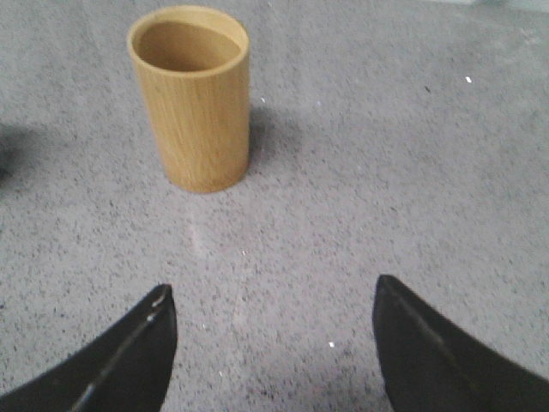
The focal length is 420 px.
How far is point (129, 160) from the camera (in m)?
0.39
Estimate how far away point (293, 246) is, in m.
0.34
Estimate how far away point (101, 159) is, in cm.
38.6
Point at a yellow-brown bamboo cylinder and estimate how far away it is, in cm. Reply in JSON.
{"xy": [190, 51], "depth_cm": 32.2}
